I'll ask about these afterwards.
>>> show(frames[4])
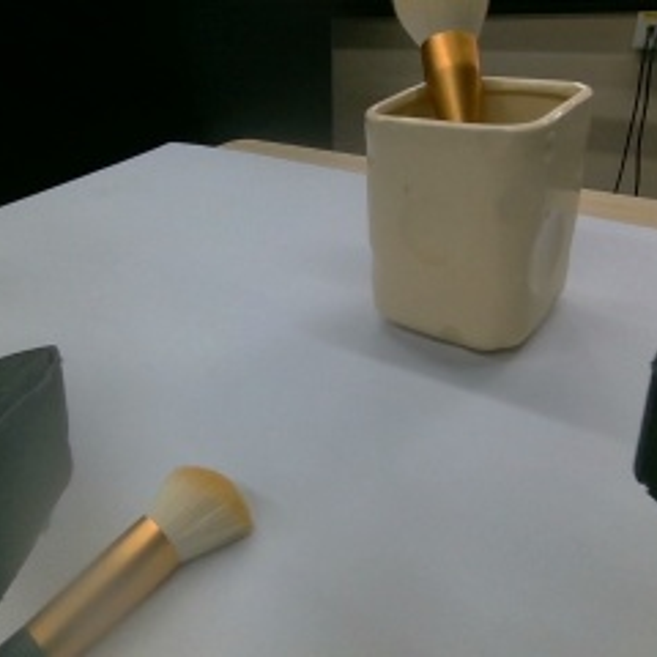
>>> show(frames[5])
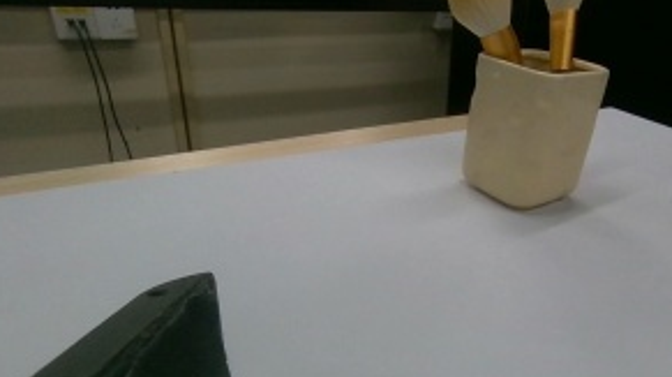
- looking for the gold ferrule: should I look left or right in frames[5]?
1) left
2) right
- 2
